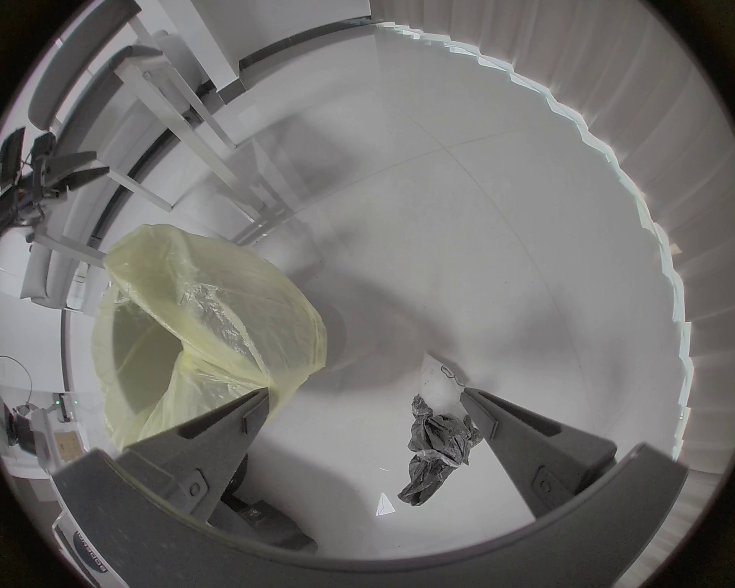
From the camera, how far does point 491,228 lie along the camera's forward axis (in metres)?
0.341

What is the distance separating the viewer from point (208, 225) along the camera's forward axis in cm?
45.1

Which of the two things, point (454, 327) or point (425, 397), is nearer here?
point (425, 397)

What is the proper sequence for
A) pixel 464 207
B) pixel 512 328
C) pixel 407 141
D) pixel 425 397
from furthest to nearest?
pixel 407 141
pixel 464 207
pixel 512 328
pixel 425 397

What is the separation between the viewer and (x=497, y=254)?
330mm

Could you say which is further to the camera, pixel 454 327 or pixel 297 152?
pixel 297 152

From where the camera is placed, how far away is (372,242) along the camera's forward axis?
1.207 feet

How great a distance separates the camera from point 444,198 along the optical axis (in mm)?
367

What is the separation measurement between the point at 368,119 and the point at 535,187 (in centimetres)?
46.9

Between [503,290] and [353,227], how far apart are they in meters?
0.307

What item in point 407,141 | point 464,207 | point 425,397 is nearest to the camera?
point 425,397

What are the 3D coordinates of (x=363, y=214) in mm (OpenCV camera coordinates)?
(-7, -161, 383)

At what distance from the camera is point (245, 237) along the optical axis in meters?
0.417

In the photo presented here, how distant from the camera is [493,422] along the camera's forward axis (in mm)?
63

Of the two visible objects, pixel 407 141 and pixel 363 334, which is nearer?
pixel 363 334

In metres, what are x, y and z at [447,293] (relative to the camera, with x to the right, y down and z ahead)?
(0.140, -0.001, 0.330)

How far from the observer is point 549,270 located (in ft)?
1.012

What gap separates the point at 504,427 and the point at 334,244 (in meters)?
0.371

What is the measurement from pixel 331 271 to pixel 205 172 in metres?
0.659

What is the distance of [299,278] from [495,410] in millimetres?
368

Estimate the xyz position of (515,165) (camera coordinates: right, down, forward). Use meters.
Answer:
(0.364, -0.314, 0.362)

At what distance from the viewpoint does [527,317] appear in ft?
0.984

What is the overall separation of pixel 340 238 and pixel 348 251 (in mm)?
33
